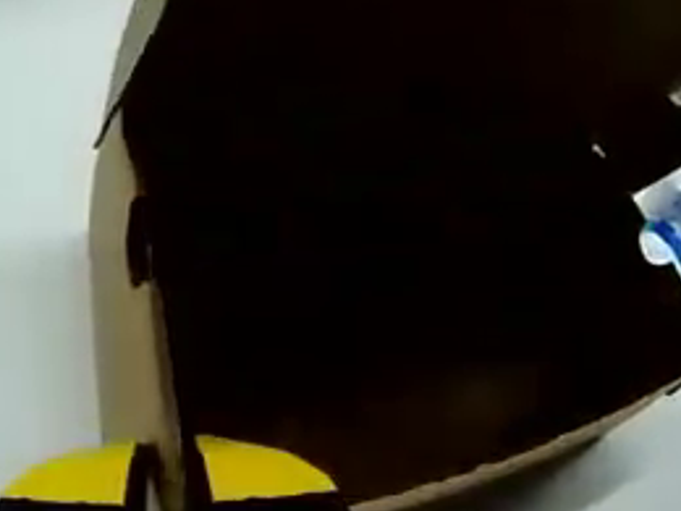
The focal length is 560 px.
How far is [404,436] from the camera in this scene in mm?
230

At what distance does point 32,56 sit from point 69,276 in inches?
6.76

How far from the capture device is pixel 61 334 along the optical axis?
0.199m

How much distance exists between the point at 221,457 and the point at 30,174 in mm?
205

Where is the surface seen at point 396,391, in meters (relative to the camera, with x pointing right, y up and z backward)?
(0.027, -0.060, -0.241)

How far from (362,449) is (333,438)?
0.014m

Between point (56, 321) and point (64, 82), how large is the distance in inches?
6.49

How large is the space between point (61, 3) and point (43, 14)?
0.073 ft

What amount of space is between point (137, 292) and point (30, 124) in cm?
18.2

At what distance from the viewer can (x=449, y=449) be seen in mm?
233

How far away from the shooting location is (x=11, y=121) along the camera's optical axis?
0.252m

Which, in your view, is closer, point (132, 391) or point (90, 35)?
point (132, 391)

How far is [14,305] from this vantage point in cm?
19.6

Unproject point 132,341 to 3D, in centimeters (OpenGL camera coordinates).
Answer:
(-5.5, -2.4, -14.0)

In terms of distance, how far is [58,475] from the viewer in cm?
8.5

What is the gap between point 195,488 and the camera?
95mm

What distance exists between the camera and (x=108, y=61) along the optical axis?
12.48 inches

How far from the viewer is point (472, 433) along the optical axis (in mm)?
242

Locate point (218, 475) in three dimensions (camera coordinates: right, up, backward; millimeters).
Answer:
(-20, -40, -93)
